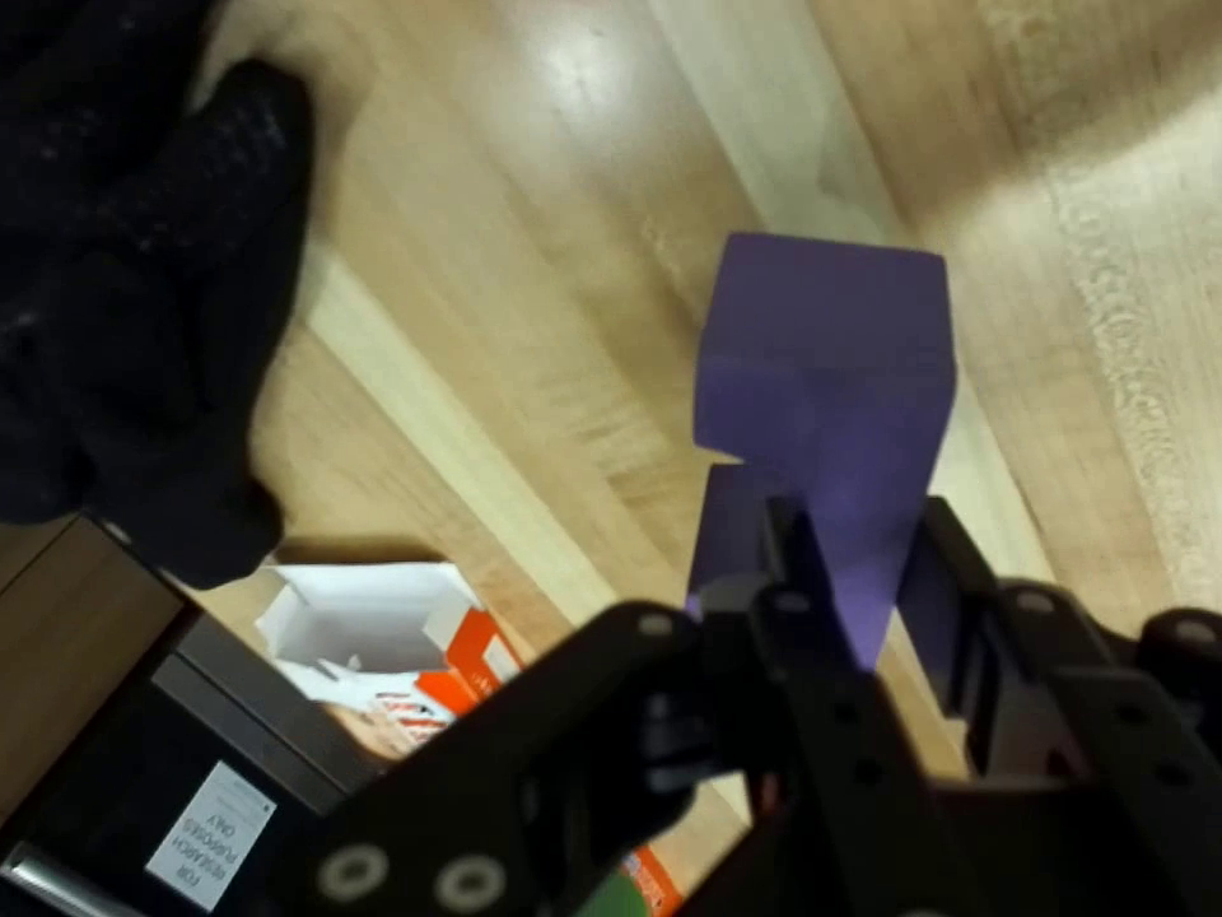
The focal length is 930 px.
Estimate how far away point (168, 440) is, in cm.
23.6
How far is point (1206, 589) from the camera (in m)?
0.230
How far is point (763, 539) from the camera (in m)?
0.157
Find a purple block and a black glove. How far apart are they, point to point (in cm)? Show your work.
Purple block: pixel (828, 319), depth ~ 15.2 cm
Black glove: pixel (119, 293), depth ~ 18.7 cm
Offset across the image ~ 13.7 cm
Depth offset = 18.7 - 15.2 = 3.5 cm
Distance = sqrt(offset across the image**2 + depth offset**2) = sqrt(13.7**2 + 3.5**2) = 14.1 cm
